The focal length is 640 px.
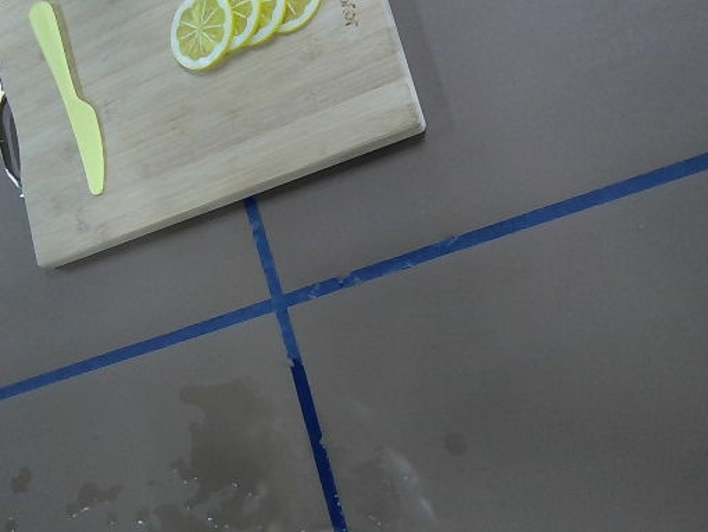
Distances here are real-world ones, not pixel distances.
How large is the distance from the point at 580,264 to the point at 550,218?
35mm

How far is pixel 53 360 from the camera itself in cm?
52.6

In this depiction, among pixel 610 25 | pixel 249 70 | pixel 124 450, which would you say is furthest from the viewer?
pixel 124 450

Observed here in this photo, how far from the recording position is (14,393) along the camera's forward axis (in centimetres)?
53.6

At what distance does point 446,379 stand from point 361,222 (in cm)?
12.3

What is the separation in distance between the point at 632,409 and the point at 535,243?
117mm

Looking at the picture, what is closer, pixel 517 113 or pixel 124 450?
pixel 517 113

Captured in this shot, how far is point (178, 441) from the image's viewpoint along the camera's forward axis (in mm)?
488

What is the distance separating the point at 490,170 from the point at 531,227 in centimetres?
4.7

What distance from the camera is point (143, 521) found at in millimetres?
493

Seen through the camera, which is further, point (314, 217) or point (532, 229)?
point (314, 217)

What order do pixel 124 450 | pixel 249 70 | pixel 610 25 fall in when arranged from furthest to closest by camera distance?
pixel 124 450
pixel 249 70
pixel 610 25

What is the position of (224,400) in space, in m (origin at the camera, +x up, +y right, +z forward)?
(-0.100, -0.097, 0.478)

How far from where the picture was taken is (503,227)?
426 mm

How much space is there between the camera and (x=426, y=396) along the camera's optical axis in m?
0.435

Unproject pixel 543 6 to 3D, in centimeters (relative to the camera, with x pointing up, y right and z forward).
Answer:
(17.3, 12.6, 42.6)

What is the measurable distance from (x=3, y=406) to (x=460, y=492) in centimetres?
38.4

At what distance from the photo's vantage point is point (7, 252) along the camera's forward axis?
0.547 metres

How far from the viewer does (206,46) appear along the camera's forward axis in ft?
1.549

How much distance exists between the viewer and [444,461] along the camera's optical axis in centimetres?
42.9

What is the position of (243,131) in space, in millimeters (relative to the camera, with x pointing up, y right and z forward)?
(99, -81, 468)

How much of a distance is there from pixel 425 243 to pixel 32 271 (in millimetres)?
335

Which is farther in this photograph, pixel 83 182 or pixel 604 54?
pixel 83 182
